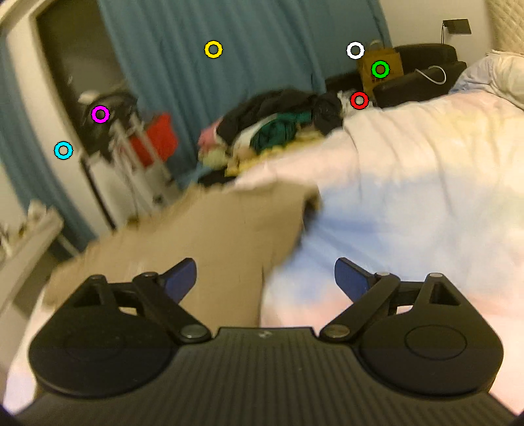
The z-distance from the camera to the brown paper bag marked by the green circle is 115.3cm.
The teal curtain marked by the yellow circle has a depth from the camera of 119.7cm.
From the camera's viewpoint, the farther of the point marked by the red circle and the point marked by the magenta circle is the point marked by the red circle.
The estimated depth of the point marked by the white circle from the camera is 132.7cm.
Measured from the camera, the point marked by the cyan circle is 136.0cm away.
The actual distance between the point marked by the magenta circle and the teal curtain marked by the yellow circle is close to 77.6cm.
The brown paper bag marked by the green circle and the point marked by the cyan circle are 228.3cm apart.
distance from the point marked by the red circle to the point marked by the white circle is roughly 54.9cm
